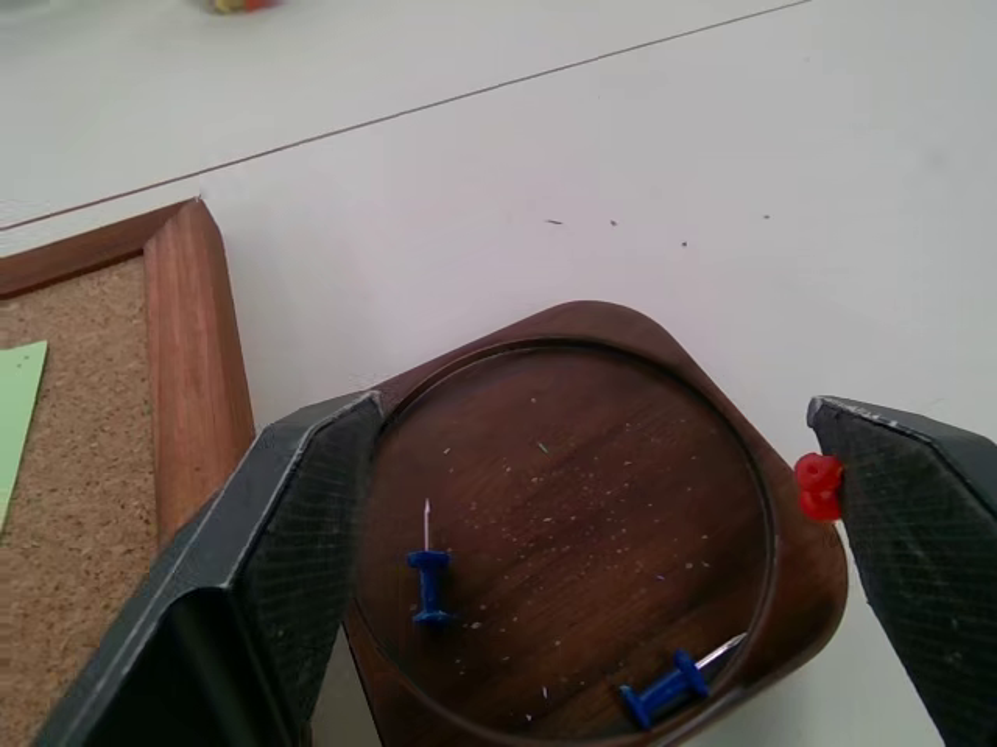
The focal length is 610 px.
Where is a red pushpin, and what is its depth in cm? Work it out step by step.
Pixel: (818, 487)
Opposite edges: (815, 520), (819, 454)
Size in pixels = sqrt((819 - 815)^2 + (520 - 454)^2) = 66 px
Physical size ≈ 1.1 cm
Distance = focal length * physical size / size in pixels = 610 * 1.1 / 66 = 10.2 cm
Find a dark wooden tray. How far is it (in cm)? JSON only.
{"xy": [592, 319], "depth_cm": 15.8}
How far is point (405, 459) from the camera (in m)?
0.14
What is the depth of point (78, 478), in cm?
14.0
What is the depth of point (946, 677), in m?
0.07
